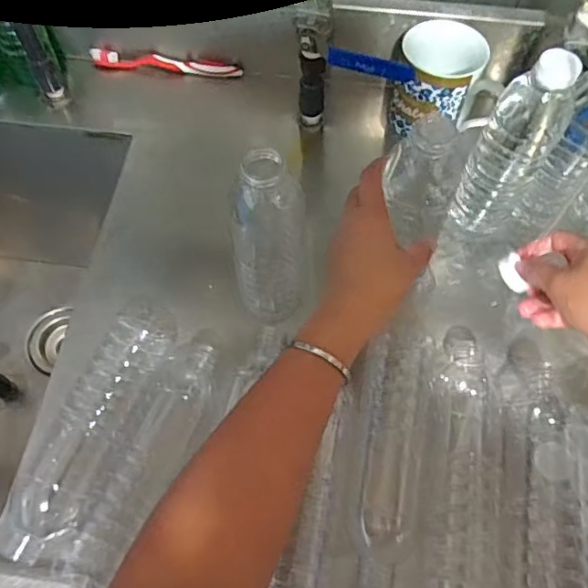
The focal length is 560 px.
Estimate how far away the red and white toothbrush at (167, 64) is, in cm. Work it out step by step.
Edges: (91, 57), (243, 69)
True size across the view: about 19.0 cm
Apparent size = sqrt((243 - 91)^2 + (69 - 57)^2) = 152 px
Distance = focal length * true size / apparent size = 560 * 19.0 / 152 = 70.0 cm
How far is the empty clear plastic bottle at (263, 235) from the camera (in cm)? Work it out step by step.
Edges: (268, 147), (268, 322)
True size across the view: about 14.7 cm
Apparent size = 322 - 147 = 175 px
Distance = focal length * true size / apparent size = 560 * 14.7 / 175 = 47.0 cm
